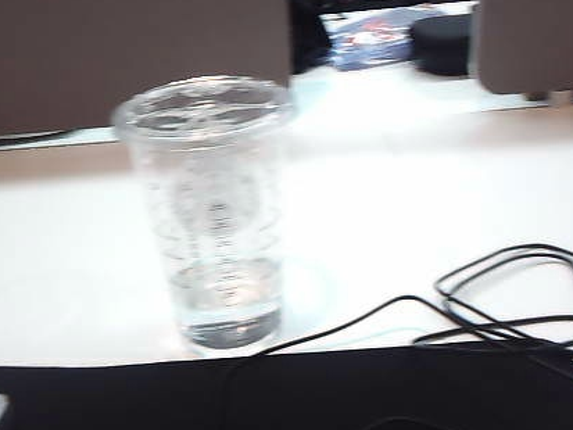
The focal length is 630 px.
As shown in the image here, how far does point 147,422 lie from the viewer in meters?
0.316

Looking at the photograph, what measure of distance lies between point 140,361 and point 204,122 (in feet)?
0.507

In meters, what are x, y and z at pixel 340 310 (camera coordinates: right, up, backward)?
(0.035, -0.061, -0.405)

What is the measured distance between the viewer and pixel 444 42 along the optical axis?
33.72 inches

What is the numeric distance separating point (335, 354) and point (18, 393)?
176mm

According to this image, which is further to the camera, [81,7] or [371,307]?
[81,7]

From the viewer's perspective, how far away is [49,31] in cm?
66.6

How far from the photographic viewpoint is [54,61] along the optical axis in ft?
2.239

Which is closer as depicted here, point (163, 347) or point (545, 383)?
point (545, 383)

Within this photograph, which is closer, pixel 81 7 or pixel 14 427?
pixel 14 427

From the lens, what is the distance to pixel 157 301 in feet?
1.402

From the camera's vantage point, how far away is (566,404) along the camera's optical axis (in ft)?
1.016

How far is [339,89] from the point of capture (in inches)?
33.79

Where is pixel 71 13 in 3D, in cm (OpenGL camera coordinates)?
(-22.5, 21.1, -65.9)

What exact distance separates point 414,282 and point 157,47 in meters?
0.410

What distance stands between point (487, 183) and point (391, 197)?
0.087 metres

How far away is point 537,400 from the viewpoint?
314 millimetres

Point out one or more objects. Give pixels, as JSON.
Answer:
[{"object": "looped black cable", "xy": [551, 323]}]
